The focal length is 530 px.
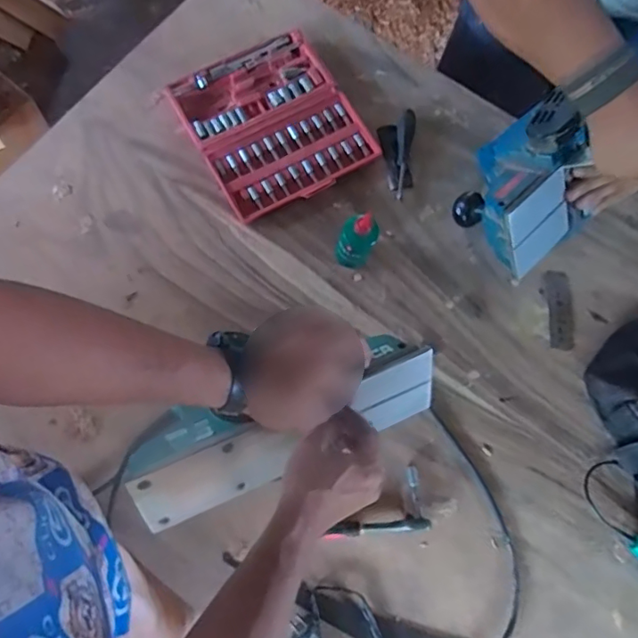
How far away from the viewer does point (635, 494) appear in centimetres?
71.1

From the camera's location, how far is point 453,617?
63.7 cm

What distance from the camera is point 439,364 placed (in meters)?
0.720

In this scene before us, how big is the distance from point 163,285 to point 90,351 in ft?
1.143

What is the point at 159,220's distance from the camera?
2.418 ft

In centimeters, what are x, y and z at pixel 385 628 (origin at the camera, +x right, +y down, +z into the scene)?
(7.5, 36.5, 62.7)

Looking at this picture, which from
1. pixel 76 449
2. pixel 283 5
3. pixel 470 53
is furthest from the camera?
pixel 470 53

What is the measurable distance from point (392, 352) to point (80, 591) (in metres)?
0.377

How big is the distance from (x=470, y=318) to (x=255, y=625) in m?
0.492

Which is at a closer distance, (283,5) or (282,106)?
(282,106)

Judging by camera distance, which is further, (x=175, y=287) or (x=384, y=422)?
(x=175, y=287)

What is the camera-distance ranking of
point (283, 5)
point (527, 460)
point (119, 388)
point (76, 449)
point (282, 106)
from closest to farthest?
point (119, 388) < point (76, 449) < point (527, 460) < point (282, 106) < point (283, 5)

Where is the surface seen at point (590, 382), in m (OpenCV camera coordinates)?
(0.345, 0.083, 0.721)

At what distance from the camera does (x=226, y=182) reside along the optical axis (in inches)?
29.83

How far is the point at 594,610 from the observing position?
0.661 metres

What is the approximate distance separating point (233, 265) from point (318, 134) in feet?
0.792

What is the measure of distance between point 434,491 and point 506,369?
191mm

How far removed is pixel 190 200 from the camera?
2.462ft

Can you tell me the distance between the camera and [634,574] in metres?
0.677

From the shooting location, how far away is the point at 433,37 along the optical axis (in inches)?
72.87

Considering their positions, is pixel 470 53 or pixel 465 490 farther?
pixel 470 53

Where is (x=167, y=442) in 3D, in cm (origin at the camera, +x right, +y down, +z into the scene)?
(-15.6, 12.7, 52.3)

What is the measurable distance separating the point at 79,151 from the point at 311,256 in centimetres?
37.6
